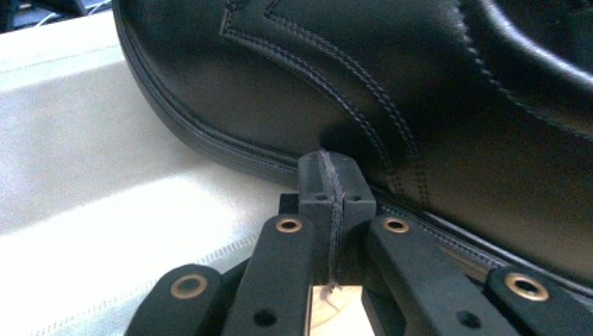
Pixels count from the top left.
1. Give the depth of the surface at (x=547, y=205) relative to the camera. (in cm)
7.7 centimeters
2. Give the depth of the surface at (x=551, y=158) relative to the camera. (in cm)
7.1 centimeters
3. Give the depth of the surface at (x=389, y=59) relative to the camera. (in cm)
7.6 centimeters
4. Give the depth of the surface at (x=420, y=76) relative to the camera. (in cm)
7.5 centimeters
